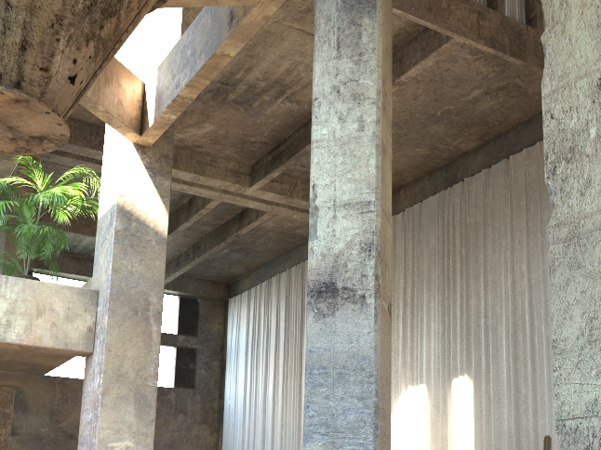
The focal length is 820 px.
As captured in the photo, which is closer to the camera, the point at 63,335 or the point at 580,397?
the point at 580,397

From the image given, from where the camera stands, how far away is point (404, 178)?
19.3 metres

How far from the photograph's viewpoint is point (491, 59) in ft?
47.5

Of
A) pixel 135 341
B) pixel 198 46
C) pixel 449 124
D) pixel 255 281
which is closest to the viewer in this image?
pixel 198 46

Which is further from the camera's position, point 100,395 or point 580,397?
point 100,395

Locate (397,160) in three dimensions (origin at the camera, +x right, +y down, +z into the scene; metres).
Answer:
(2.17, -1.42, 18.44)

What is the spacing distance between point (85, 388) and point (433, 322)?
9923mm

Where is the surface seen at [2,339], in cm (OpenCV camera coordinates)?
(-309, 120, 862)

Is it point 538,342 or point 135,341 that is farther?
point 538,342

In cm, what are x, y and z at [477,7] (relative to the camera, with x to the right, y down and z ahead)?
(279, -337, 1320)

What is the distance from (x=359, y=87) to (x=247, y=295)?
22.7 m

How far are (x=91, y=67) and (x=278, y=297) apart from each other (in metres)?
19.8

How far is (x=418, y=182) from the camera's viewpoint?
765 inches

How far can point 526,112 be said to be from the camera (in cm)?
1614

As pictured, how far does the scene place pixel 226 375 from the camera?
26.7 meters

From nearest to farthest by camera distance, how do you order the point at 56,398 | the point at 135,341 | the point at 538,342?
the point at 135,341 → the point at 538,342 → the point at 56,398

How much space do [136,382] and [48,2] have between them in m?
5.18

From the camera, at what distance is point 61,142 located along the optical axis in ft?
15.9

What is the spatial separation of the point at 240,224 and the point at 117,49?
16620 millimetres

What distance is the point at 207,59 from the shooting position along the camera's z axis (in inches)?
311

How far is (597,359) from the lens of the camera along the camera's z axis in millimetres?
3038

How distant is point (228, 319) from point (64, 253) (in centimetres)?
556

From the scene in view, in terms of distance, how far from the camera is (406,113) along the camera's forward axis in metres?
16.4
